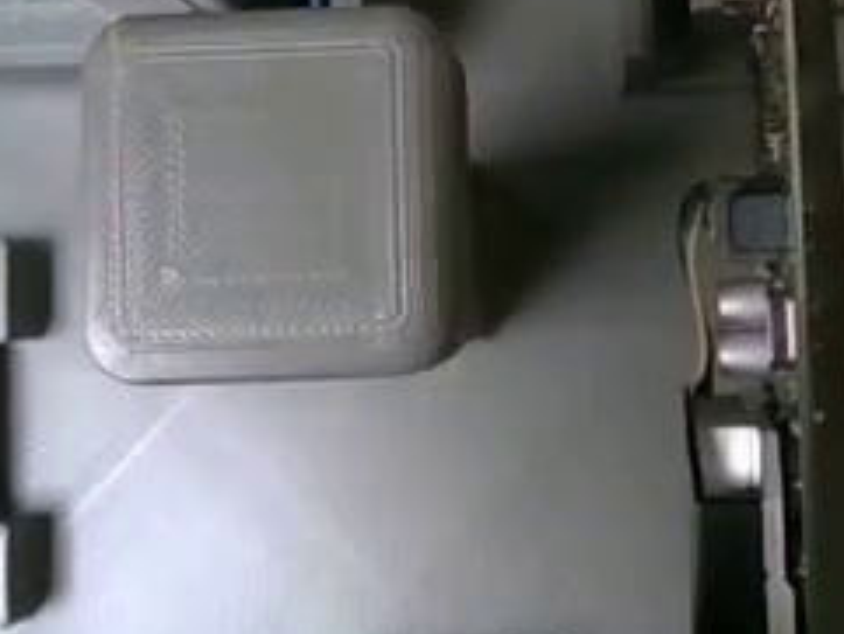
rounded grey plastic block (x, y)	<274, 194>
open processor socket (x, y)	Not visible
